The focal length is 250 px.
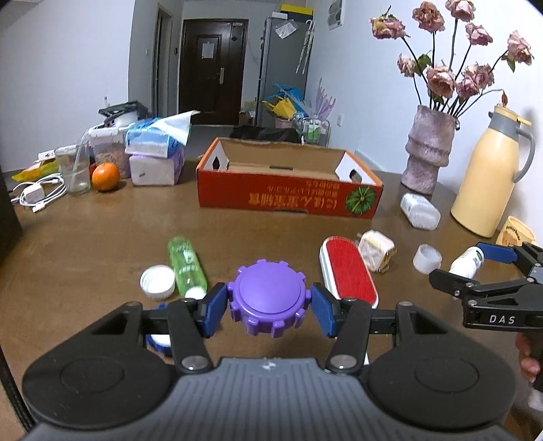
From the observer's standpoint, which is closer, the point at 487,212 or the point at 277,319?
the point at 277,319

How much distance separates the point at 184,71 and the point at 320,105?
297.0cm

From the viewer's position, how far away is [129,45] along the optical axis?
1.77 meters

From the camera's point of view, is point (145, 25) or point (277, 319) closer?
point (277, 319)

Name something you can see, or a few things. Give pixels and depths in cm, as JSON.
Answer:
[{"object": "brown table", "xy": [102, 244], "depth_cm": 31.2}, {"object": "purple notched lid", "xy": [268, 296], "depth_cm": 14.1}]

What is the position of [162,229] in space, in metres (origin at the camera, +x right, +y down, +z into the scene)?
(-0.164, 0.005, 0.360)

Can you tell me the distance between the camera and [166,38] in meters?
2.87

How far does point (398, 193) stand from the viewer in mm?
583

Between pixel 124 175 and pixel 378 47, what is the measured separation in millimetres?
1513

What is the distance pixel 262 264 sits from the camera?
15.8cm

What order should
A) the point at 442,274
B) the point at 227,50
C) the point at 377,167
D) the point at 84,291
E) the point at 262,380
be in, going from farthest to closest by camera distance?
the point at 227,50, the point at 377,167, the point at 84,291, the point at 442,274, the point at 262,380

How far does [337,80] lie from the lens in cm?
178.4

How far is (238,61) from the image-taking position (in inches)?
148.73

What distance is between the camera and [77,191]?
1.394 feet

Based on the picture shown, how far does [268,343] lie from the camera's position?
8.89 inches

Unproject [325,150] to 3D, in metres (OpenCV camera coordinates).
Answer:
(0.135, -0.187, 0.596)

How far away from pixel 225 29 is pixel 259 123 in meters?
2.31

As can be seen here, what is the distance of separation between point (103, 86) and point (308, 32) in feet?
7.69
